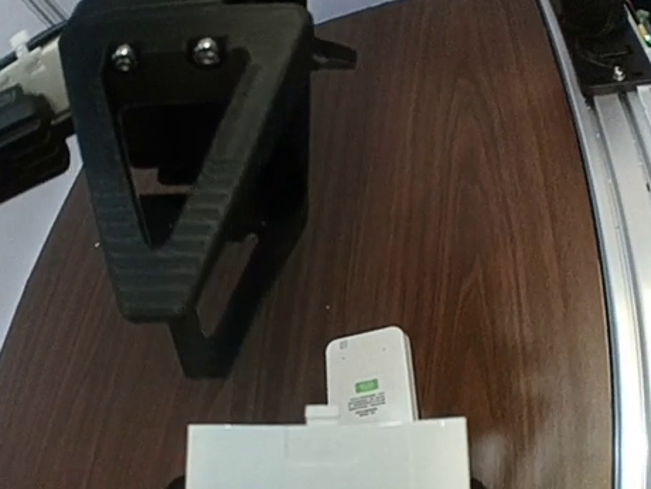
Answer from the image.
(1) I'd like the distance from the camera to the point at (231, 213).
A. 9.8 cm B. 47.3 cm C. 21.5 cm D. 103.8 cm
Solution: A
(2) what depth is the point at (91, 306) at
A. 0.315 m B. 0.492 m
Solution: B
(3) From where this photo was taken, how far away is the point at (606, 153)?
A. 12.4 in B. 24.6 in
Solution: A
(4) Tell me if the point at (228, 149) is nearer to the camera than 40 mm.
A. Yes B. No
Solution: B
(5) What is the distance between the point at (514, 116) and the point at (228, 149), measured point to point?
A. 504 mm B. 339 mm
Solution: B
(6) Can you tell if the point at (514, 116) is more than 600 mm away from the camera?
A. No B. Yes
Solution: A
